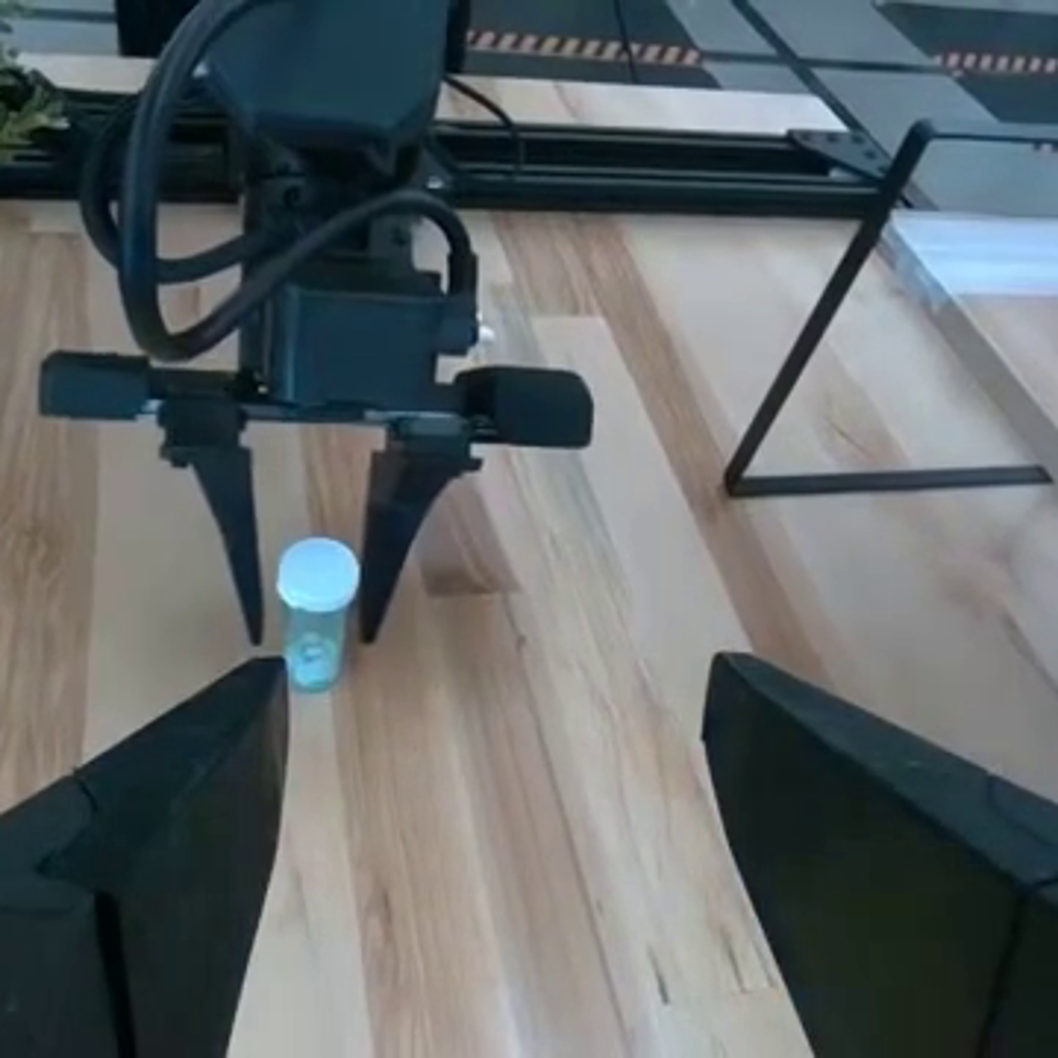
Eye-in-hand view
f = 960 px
Within the frame, could more equal-width items be lined up side by side to the left of the white cap at (318,571) than to its right?
no
Hit the white cap at (318,571) from its left side, as seen in the image: would it move toward the picture's middle?
yes
